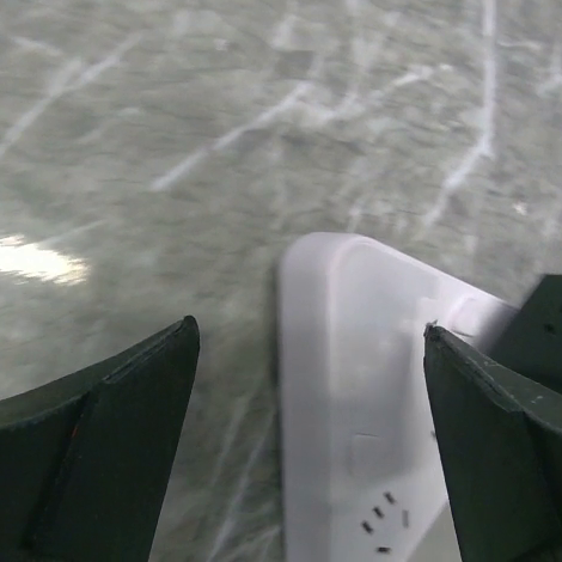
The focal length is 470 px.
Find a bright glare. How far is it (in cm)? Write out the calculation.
Pixel: (13, 254)
Endpoints: (13, 277), (20, 236)
Size in the image = √((20 - 13)² + (277 - 236)²) = 42 px
Real size ≈ 1.3 cm
Distance from the camera = focal length × real size / size in the image = 470 × 1.3 / 42 = 14.5 cm
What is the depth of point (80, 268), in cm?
15.7
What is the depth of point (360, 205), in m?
0.213
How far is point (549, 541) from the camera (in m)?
0.068
